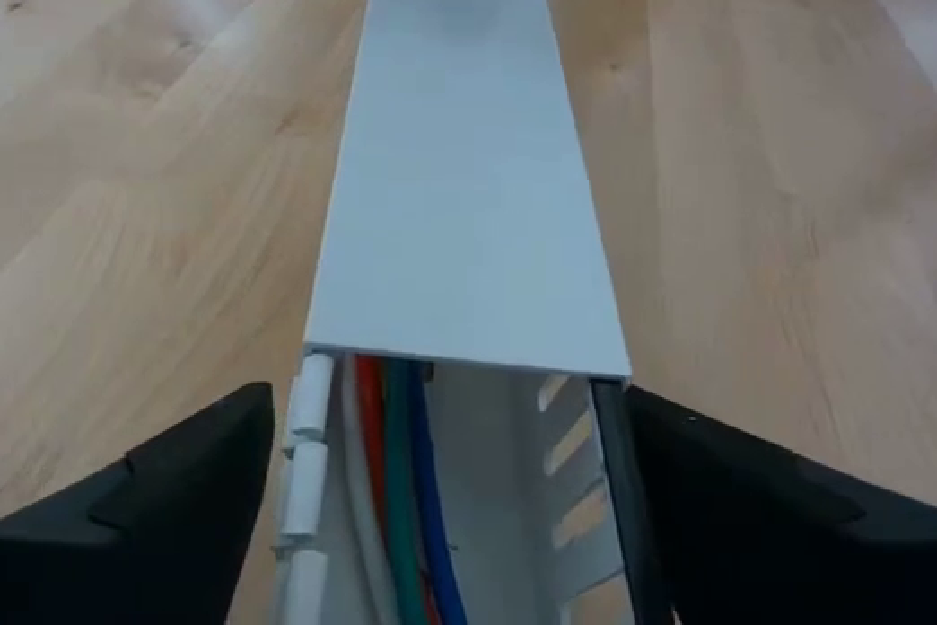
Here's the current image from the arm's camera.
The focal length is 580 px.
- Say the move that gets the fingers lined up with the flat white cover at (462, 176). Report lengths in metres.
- 0.003 m to the right and 0.041 m up, roughly.
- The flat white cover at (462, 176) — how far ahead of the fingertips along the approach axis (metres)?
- About 0.017 m along the axis.
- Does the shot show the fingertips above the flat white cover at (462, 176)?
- No.
